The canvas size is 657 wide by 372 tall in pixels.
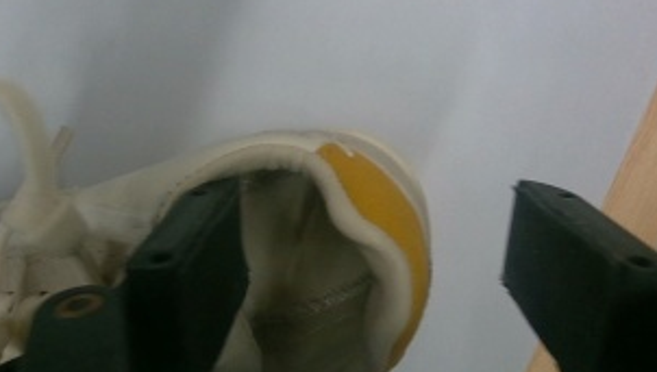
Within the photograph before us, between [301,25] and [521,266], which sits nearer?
[521,266]

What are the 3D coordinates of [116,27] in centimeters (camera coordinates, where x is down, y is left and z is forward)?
(-4.8, 6.5, 14.4)

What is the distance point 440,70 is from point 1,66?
0.14 meters

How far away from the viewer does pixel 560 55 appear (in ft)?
0.50

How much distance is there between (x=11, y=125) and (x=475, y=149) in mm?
145

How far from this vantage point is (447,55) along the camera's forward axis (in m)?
0.15

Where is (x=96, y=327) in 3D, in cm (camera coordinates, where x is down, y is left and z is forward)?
(1.8, 3.0, 6.0)

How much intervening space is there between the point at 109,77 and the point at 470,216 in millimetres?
123

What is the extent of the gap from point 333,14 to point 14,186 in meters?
0.11

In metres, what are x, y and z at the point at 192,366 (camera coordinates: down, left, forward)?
(0.027, 0.020, 0.069)

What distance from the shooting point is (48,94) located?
0.14 meters

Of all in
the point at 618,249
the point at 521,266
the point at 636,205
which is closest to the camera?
the point at 618,249

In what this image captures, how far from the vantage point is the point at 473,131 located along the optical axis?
0.15 m

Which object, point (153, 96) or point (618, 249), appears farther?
point (153, 96)

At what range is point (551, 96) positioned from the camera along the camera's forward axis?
15.3cm

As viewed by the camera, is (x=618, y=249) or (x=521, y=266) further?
(x=521, y=266)

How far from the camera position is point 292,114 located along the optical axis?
0.490 ft

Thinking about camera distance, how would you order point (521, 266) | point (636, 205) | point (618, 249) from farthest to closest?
point (636, 205)
point (521, 266)
point (618, 249)

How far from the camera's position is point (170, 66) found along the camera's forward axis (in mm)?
146

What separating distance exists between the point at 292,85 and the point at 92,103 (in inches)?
2.44

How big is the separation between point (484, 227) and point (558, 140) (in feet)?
0.12

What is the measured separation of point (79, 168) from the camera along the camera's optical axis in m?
0.15

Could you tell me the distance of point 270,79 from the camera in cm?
14.8
